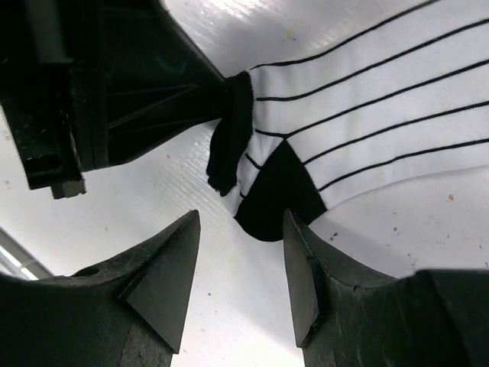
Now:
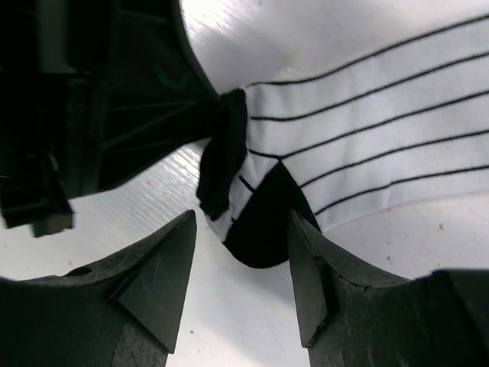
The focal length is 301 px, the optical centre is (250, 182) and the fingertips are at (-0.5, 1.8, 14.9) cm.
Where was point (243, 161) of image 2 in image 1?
[249, 140]
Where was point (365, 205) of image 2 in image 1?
[369, 180]
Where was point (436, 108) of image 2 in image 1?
[442, 79]
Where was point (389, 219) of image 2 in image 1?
[395, 191]
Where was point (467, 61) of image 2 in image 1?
[475, 27]
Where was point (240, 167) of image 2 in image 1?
[246, 146]
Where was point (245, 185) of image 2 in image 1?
[251, 163]
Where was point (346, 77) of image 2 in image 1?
[346, 53]
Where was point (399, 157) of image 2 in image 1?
[404, 131]
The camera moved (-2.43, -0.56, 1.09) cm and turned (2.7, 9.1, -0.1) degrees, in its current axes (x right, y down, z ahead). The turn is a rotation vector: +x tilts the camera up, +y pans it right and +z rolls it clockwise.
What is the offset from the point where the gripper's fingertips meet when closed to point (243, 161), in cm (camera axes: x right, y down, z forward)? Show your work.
Same point in image 1: (249, 140)
Lens distortion: small
Without the rotation = (249, 140) rotated by (-2.7, -9.1, 0.1) degrees = (201, 154)
Shift in x = 201 − 243 = -42 px
Pixels from centre = 201 − 250 = -49 px
Depth = (focal length × move right − pixels from centre × move ahead) ÷ shift = (301 × (-2.43) − (-49) × 1.09) ÷ (-42) = (-731.43 − (-53.41)) ÷ (-42) = -678.02 ÷ (-42) = 16.1 cm
Right of the camera = (x − centre x) × depth ÷ focal length = (243 − 250) × 16.1 ÷ 301 = -0.4 cm
Down from the camera = (y − centre y) × depth ÷ focal length = (161 − 182) × 16.1 ÷ 301 = -1.1 cm
From the fingertips = (right, down, depth) − fingertips = (-0.4, -1.1, 16.1) − (-0.5, 1.8, 14.9) = (0.1, -2.9, 1.2) cm
Is that point where the fingertips would close? no
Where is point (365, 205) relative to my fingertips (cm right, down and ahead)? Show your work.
Same point in image 1: (369, 180)
Lens distortion: small
Without the rotation = (369, 180) rotated by (-2.7, -9.1, 0.1) degrees = (317, 194)
Shift in x = 317 − 365 = -48 px
Pixels from centre = 317 − 250 = 67 px
Depth = (focal length × move right − pixels from centre × move ahead) ÷ shift = (301 × (-2.43) − 67 × 1.09) ÷ (-48) = (-731.43 − 73.03) ÷ (-48) = -804.46 ÷ (-48) = 16.8 cm
Right of the camera = (x − centre x) × depth ÷ focal length = (365 − 250) × 16.8 ÷ 301 = 6.4 cm
Down from the camera = (y − centre y) × depth ÷ focal length = (205 − 182) × 16.8 ÷ 301 = 1.3 cm
From the fingertips = (right, down, depth) − fingertips = (6.4, 1.3, 16.8) − (-0.5, 1.8, 14.9) = (6.9, -0.5, 1.9) cm
Is that point where the fingertips would close? no
